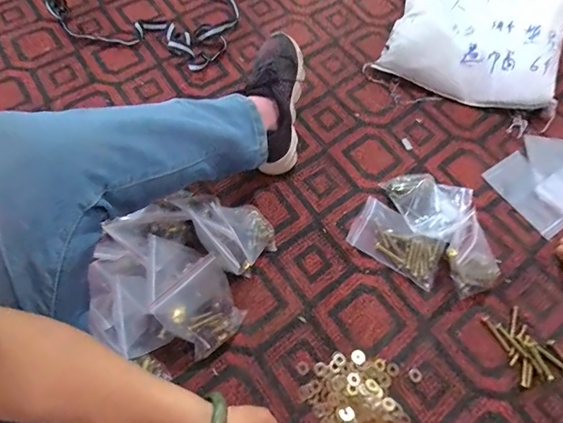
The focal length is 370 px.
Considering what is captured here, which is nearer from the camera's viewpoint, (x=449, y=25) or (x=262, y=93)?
(x=262, y=93)

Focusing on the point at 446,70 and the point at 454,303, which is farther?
the point at 446,70

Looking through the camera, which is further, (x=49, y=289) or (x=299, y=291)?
(x=299, y=291)

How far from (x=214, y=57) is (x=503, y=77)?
0.570 metres

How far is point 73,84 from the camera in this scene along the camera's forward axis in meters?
0.693

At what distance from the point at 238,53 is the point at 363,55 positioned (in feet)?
0.889

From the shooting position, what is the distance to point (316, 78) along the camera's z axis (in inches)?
29.72

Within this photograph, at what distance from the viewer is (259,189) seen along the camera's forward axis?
641mm

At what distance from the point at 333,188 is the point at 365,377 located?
30.4 cm

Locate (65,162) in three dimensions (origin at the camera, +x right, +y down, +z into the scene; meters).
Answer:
(-0.212, -0.048, 0.351)

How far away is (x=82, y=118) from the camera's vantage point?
0.373 meters

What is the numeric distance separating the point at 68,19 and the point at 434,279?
90.6cm

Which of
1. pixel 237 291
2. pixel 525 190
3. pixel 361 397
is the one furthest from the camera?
pixel 525 190

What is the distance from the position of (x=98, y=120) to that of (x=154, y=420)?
30.1cm

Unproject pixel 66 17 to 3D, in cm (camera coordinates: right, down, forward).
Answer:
(-48.1, -43.2, 78.7)

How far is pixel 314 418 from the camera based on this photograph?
20.09 inches

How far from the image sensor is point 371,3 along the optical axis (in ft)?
2.880

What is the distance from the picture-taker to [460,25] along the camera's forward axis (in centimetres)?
75.3

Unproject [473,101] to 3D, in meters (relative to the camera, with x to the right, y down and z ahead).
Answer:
(0.388, -0.223, 0.758)

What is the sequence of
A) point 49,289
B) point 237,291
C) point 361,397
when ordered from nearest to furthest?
point 49,289 < point 361,397 < point 237,291

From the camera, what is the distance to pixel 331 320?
0.563m

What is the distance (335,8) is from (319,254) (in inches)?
23.78

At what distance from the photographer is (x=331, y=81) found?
759 millimetres
